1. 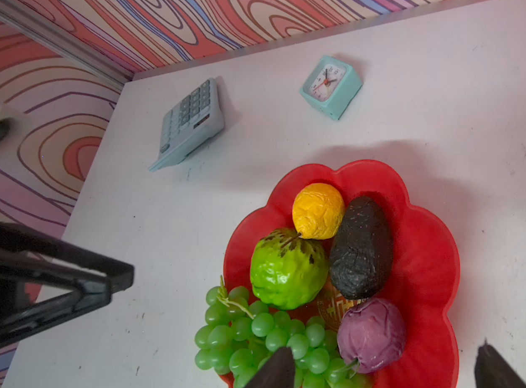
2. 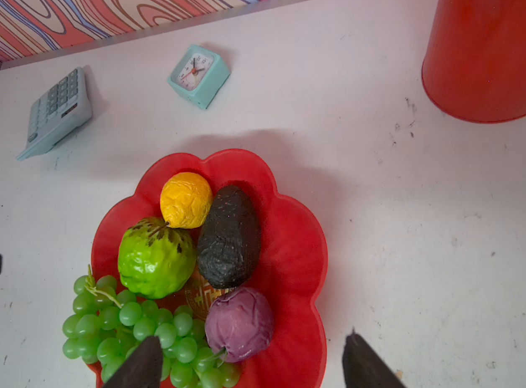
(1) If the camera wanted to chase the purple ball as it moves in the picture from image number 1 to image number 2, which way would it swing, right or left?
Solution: Left.
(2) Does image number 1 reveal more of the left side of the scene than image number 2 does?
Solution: Yes.
